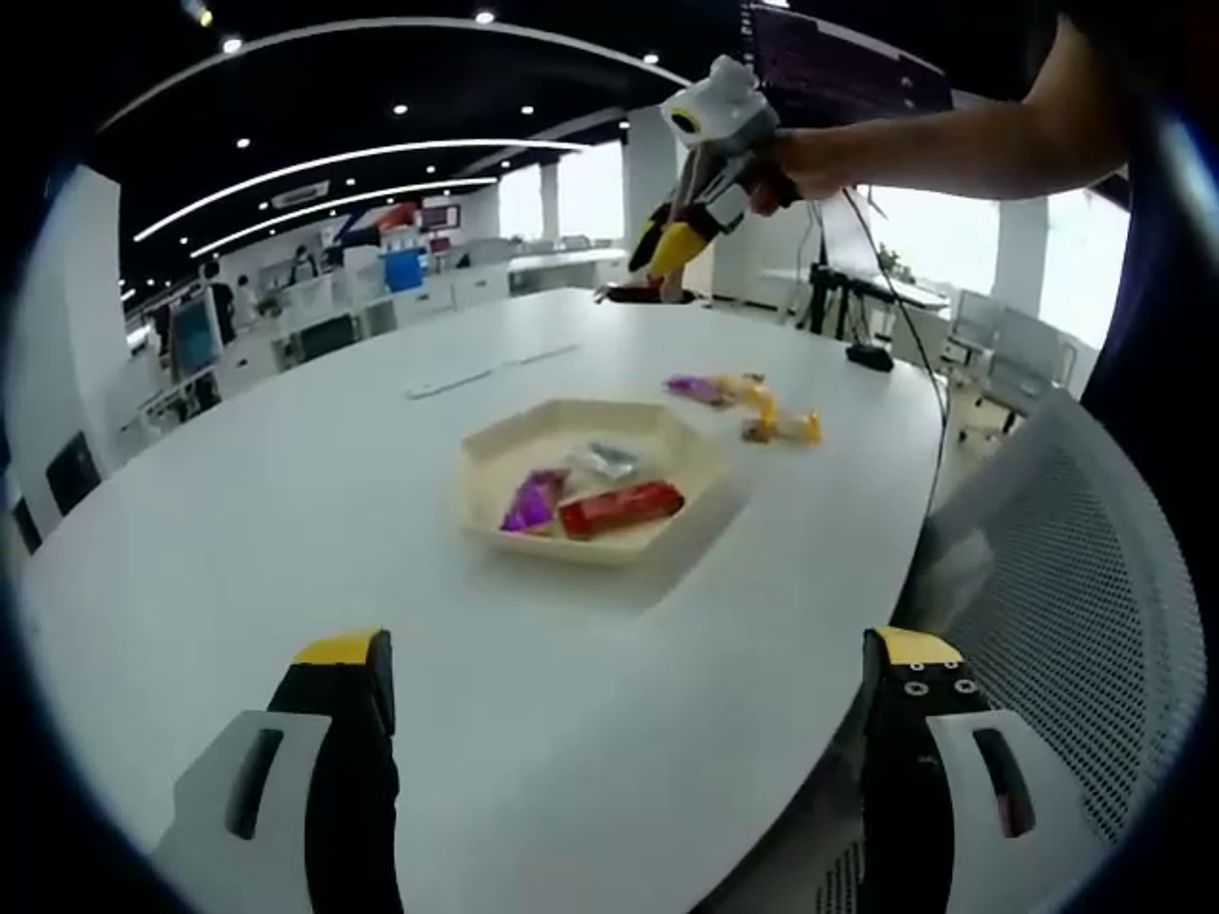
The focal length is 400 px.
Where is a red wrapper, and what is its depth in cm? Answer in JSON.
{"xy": [585, 518], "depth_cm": 27.0}
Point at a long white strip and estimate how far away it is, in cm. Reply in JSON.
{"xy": [463, 181], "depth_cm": 514.5}
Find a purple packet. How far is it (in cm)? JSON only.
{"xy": [530, 513], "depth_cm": 27.3}
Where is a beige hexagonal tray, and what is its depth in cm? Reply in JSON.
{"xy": [539, 437], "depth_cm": 38.5}
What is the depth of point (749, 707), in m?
0.169
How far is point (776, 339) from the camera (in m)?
0.729
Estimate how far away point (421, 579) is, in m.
0.242
